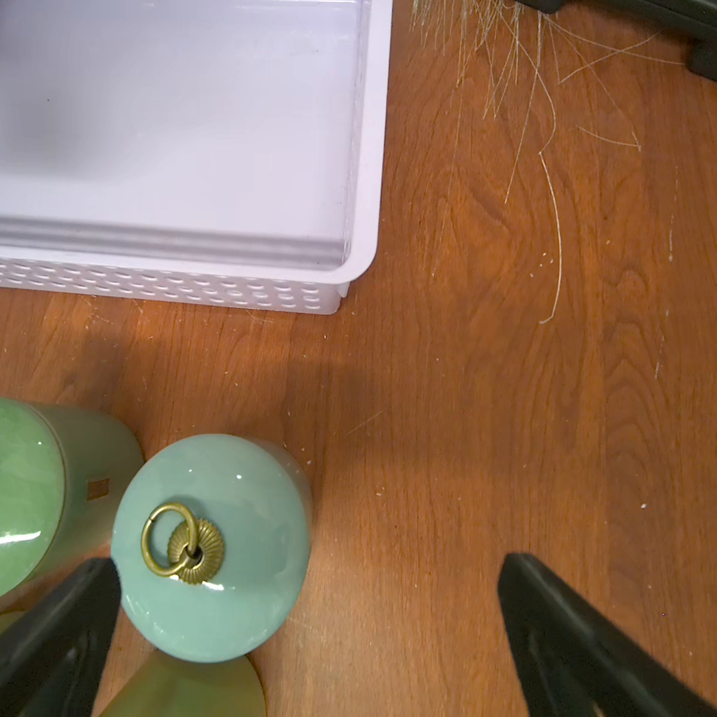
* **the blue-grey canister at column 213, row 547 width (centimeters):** 8
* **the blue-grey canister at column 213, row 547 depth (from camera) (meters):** 0.15
